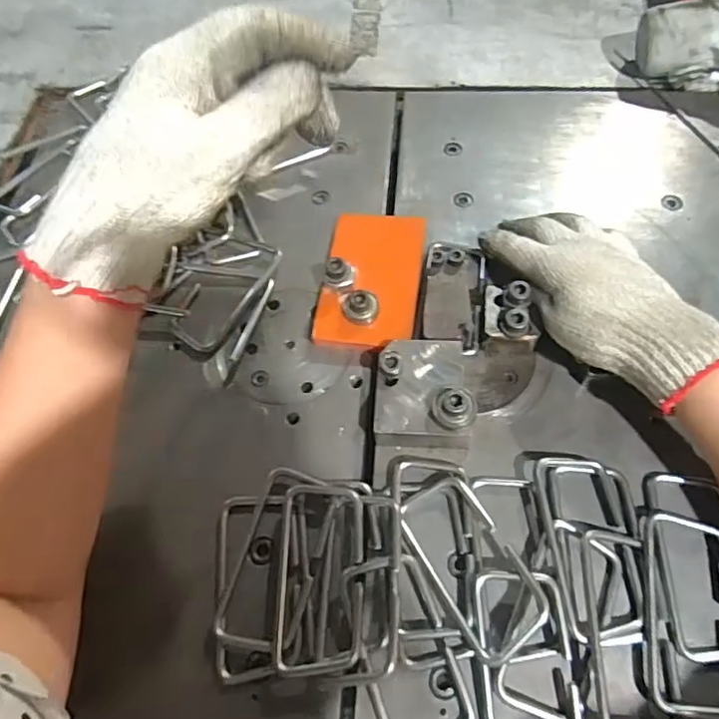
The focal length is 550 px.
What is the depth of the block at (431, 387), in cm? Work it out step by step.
Endpoints: (424, 340), (424, 447)
Actual span ≈ 7.4 cm
Span in pixels = 447 - 340 = 107 px
Distance from the camera = focal length * actual span / span in pixels = 550 * 7.4 / 107 = 38.0 cm
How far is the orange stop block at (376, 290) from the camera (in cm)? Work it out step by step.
Endpoints: (368, 214), (368, 350)
Actual span ≈ 10.8 cm
Span in pixels = 350 - 214 = 136 px
Distance from the camera = focal length * actual span / span in pixels = 550 * 10.8 / 136 = 43.7 cm
